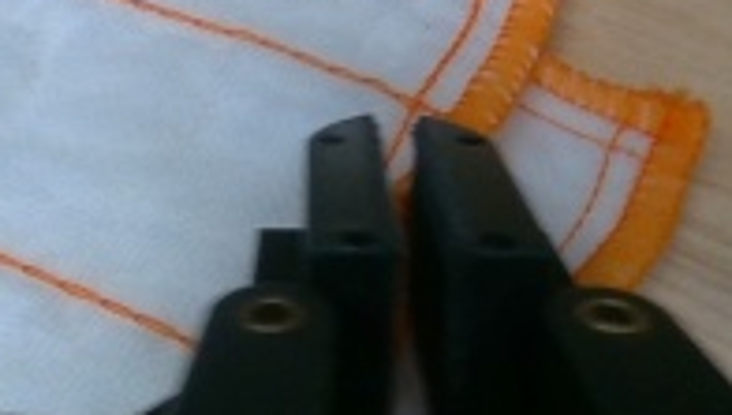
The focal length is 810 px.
Q: Is the point at <528, 42> or is the point at <293, 342> the farther one from the camera?
A: the point at <528, 42>
Q: Distance of the point at <244, 401> from the lens (cm)? Round it.
A: 6 centimeters
Q: From the camera's point of view, which is nearer: the point at <651, 61> or the point at <140, 278>?
A: the point at <140, 278>
Q: How much distance lies between the point at <528, 42> and the point at <651, 61>, point to point (cm)? Round it.
A: 2 centimeters
Q: How far into the scene is the point at <692, 229>, counting from the camera (cm)? Round it.
A: 12 centimeters
Q: please estimate depth for the point at <13, 368>
(Unit: cm) Round it.
A: 9 centimeters
